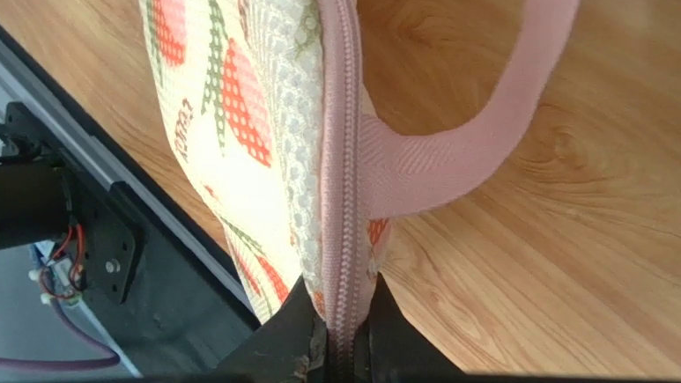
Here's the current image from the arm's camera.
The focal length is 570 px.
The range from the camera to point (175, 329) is 39.6 centimetres.
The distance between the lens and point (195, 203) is 36.6 centimetres.
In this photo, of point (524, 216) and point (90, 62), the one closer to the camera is point (524, 216).
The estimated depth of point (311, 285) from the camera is 10.3 centimetres.
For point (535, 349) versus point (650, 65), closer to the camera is point (650, 65).
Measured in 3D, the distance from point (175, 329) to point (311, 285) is 32.3 centimetres.
